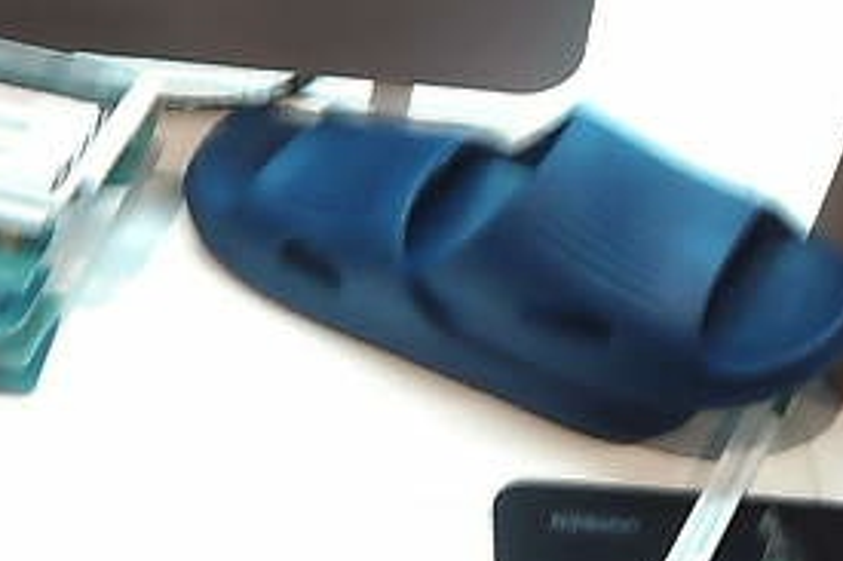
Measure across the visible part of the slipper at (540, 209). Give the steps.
Actual span ≈ 12.9 cm
Endpoints: (468, 383), (581, 114)
Apparent span = √((581 - 468)² + (383 - 114)²) = 292 px
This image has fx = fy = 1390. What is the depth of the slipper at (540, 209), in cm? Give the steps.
Distance from the camera = focal length · actual span / apparent span = 1390 · 12.9 / 292 = 61.4 cm
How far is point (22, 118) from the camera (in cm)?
62.7
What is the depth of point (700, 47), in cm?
85.5
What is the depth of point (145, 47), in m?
0.75
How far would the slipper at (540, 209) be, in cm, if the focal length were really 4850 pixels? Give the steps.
Distance from the camera = focal length · actual span / apparent span = 4850 · 12.9 / 292 = 214.3 cm
